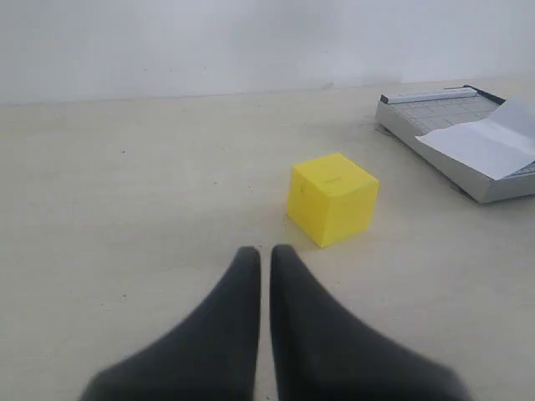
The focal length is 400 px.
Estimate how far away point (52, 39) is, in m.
0.569
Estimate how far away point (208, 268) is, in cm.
35.1
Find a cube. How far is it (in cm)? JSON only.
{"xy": [332, 199], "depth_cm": 35.6}
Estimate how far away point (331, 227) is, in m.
0.378
